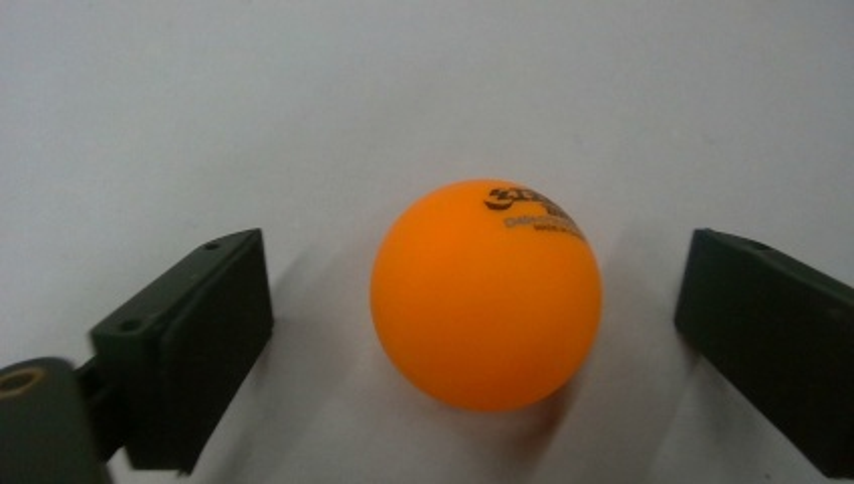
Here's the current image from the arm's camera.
width (the orange ball):
4 cm
